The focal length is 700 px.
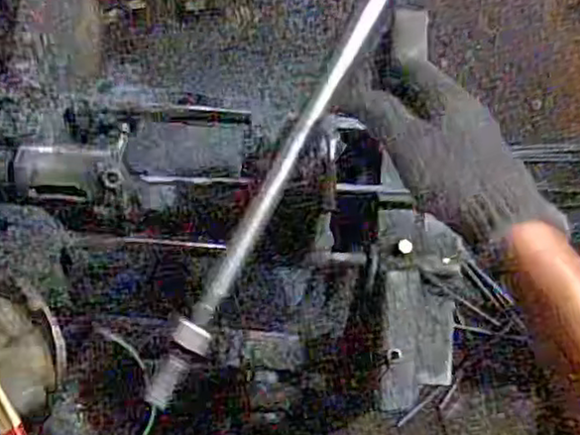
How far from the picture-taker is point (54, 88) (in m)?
0.70

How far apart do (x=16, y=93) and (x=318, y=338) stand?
15.03 inches

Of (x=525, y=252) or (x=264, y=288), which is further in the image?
(x=264, y=288)

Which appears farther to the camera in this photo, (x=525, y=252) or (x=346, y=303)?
(x=346, y=303)

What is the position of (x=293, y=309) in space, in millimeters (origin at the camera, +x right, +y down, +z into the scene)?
(4, 91, 689)

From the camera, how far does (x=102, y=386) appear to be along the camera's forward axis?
26.23 inches

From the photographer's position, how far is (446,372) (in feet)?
2.26

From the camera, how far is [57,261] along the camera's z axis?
0.66 m

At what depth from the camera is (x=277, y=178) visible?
496mm

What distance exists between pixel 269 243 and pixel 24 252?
234mm

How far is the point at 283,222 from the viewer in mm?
703

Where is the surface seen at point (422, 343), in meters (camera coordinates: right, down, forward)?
(0.128, 0.121, 0.675)

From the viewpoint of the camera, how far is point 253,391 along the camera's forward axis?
0.67 m

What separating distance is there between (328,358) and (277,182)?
0.24 m

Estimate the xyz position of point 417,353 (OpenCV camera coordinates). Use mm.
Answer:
(122, 130, 670)

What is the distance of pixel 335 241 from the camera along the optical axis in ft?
2.29

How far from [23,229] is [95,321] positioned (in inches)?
4.36

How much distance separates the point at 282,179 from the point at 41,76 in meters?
0.33

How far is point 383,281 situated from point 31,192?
344 mm

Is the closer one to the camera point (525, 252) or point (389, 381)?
point (525, 252)

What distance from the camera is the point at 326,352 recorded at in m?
0.68
